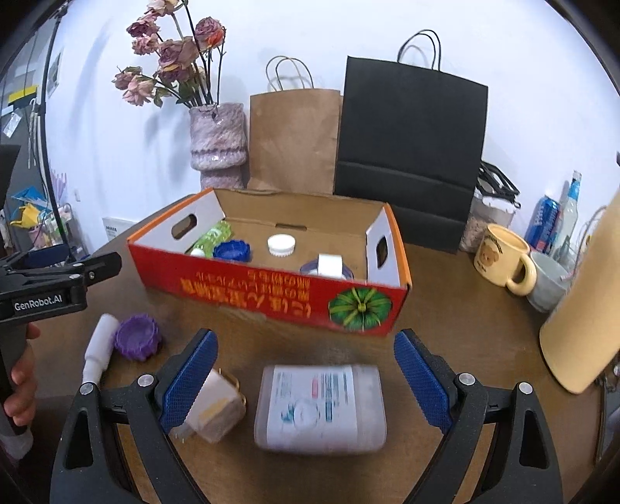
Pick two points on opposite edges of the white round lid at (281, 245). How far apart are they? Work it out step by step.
Physical span ~ 4.0 cm
Endpoints: (267, 245), (295, 245)
Span in the image = 295 - 267 = 28 px
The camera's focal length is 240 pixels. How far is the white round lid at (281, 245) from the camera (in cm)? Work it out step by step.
Distance = focal length * physical span / span in the image = 240 * 4.0 / 28 = 34.3 cm
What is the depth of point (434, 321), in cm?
25.0
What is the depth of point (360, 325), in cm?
22.5
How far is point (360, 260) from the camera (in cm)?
34.9
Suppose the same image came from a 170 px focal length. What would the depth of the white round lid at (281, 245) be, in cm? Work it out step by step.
Distance = focal length * physical span / span in the image = 170 * 4.0 / 28 = 24.3 cm
